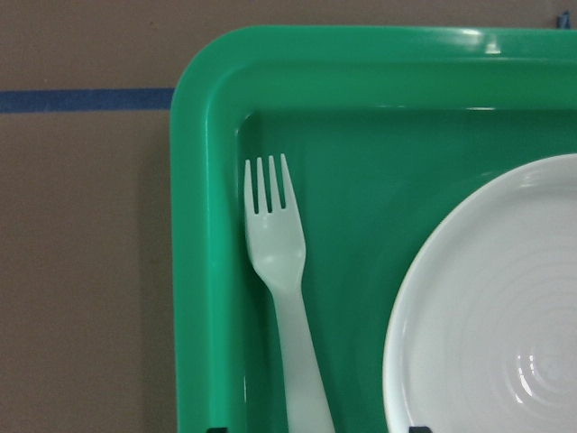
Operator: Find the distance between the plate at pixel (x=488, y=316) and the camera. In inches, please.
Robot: Somewhere near 8.0in.
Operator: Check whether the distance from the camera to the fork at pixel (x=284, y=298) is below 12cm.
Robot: no
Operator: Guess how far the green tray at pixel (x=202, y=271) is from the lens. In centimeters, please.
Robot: About 17.4cm from the camera.
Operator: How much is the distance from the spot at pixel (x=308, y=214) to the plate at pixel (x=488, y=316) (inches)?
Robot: I'd say 3.7in.
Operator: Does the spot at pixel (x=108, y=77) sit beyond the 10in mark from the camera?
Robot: no
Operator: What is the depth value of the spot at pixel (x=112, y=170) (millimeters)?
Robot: Depth: 202mm.
